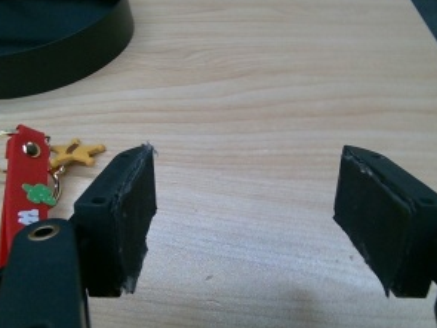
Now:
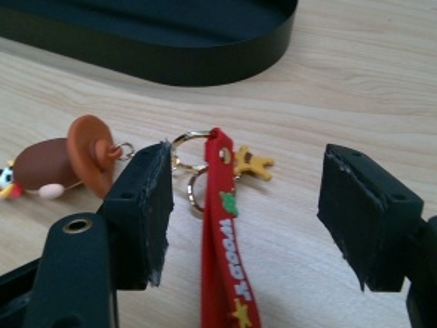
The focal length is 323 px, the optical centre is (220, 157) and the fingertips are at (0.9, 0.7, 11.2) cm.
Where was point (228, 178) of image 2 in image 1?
[38, 170]
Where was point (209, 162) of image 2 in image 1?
[9, 158]
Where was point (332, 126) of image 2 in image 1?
[167, 102]
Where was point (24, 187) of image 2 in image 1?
out of view
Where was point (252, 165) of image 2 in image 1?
[74, 154]
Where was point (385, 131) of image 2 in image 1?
[218, 95]
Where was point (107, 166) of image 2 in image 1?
out of view
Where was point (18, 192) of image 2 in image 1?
out of view
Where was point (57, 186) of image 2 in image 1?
out of view
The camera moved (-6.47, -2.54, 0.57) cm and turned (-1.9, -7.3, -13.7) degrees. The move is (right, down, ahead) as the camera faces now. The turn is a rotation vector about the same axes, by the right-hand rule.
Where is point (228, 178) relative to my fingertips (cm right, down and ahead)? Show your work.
Match in image 1: (38, 170)
Lens distortion: small
Without the rotation = (38, 170) rotated by (1.9, 7.3, 13.7) degrees = (91, 123)
Parallax in x = 91 - 228 = -137 px
Pixels from centre = 91 - 220 = -129 px
Depth = (focal length · move right - pixels from centre · move ahead) / parallax = (323 · (-6.47) - (-129) · 0.57) / (-137) = (-2089.81 - (-73.53)) / (-137) = -2016.28 / (-137) = 14.7 cm
Right of the camera = (x - centre x) · depth / focal length = (228 - 220) · 14.7 / 323 = 0.4 cm
Down from the camera = (y - centre y) · depth / focal length = (178 - 157) · 14.7 / 323 = 1.0 cm
Offset = (right, down, depth) - fingertips = (0.4, 1.0, 14.7) - (0.9, 0.7, 11.2) = (-0.5, 0.3, 3.5) cm
Would closing now pinch that exact spot? no
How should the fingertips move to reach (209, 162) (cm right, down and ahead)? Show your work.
Match in image 1: (9, 158)
Lens distortion: small
Without the rotation = (9, 158) rotated by (1.9, 7.3, 13.7) degrees = (69, 106)
Parallax in x = 69 - 209 = -140 px
Pixels from centre = 69 - 220 = -151 px
Depth = (focal length · move right - pixels from centre · move ahead) / parallax = (323 · (-6.47) - (-151) · 0.57) / (-140) = (-2089.81 - (-86.07)) / (-140) = -2003.74 / (-140) = 14.3 cm
Right of the camera = (x - centre x) · depth / focal length = (209 - 220) · 14.3 / 323 = -0.5 cm
Down from the camera = (y - centre y) · depth / focal length = (162 - 157) · 14.3 / 323 = 0.2 cm
Offset = (right, down, depth) - fingertips = (-0.5, 0.2, 14.3) - (0.9, 0.7, 11.2) = (-1.4, -0.5, 3.1) cm
Would closing now pinch that exact spot? no
